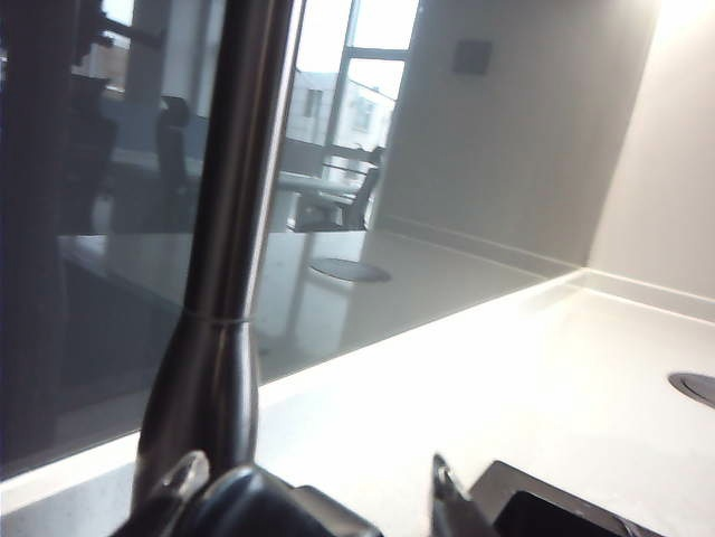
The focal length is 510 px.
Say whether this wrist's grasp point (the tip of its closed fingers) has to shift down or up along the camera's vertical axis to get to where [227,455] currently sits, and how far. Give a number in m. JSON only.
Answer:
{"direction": "down", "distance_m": 0.026}

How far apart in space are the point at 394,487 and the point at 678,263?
101.7 cm

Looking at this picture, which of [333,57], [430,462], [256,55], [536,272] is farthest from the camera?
[536,272]

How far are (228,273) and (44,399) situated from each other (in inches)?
4.84

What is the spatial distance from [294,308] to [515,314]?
48.5 cm

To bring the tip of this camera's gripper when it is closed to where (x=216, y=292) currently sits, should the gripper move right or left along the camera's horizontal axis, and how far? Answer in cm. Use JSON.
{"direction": "left", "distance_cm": 4.1}

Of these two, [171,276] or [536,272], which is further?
[536,272]

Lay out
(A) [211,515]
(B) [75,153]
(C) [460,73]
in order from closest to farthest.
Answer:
(A) [211,515] → (B) [75,153] → (C) [460,73]

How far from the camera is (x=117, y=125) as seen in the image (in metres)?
0.22

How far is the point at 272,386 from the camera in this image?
13.05 inches

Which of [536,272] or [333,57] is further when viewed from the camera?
[536,272]

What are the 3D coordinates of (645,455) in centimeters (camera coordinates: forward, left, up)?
(44.7, -24.4, -16.3)

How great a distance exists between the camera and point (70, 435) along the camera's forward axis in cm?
23.7

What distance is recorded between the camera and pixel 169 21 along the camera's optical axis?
223 mm

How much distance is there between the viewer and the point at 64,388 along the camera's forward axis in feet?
0.75

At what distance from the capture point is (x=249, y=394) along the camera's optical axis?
0.594 feet

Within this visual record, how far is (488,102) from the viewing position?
1.801ft

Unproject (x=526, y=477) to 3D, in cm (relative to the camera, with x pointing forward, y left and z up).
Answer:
(37.5, -11.7, -15.2)

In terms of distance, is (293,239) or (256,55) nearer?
(256,55)

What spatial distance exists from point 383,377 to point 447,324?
0.435ft

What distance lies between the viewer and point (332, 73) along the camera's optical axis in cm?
33.4

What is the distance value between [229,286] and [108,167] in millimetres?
96

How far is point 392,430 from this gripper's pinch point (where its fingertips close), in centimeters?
32.8

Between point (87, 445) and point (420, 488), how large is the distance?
20.5 cm

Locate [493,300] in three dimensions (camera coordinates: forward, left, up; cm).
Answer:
(71.3, -17.8, -4.3)

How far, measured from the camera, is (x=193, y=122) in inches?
9.71

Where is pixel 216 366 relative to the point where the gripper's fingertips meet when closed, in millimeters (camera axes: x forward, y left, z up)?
(76, 41, 5)
